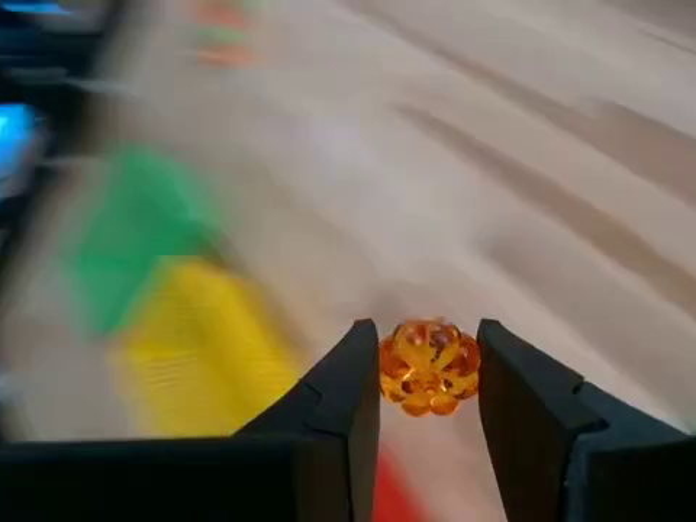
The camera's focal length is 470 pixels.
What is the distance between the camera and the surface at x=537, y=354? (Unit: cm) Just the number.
8.3
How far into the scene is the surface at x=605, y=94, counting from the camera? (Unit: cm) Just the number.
24.9
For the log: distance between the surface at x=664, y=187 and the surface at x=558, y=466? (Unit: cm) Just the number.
22.4
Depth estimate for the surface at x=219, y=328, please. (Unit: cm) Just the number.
36.5
